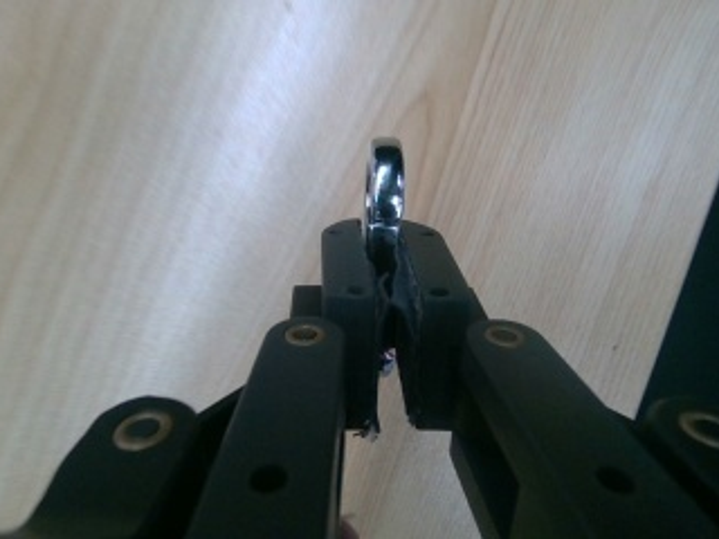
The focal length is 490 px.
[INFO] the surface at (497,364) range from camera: 71 mm
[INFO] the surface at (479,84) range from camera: 163 mm
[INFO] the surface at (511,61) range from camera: 164 mm
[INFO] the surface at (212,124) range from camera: 159 mm
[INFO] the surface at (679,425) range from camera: 61 mm
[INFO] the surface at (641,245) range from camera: 161 mm
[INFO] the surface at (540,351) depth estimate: 75 mm
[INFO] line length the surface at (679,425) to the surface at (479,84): 130 mm
